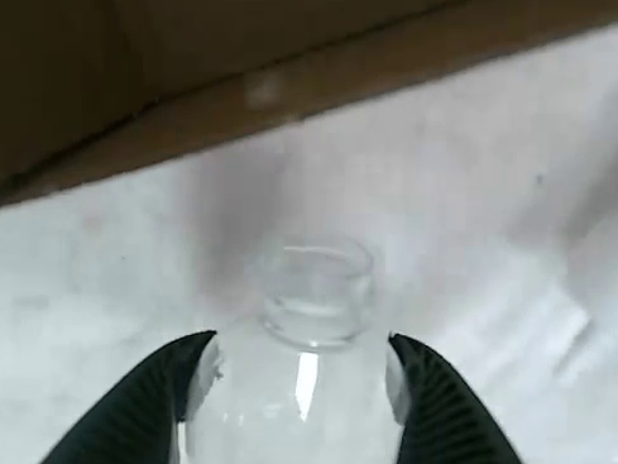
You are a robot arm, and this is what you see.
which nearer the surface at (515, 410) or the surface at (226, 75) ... the surface at (226, 75)
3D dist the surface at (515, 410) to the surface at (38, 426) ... 128 mm
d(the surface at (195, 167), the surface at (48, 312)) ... 55 mm
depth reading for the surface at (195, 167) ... 122 mm
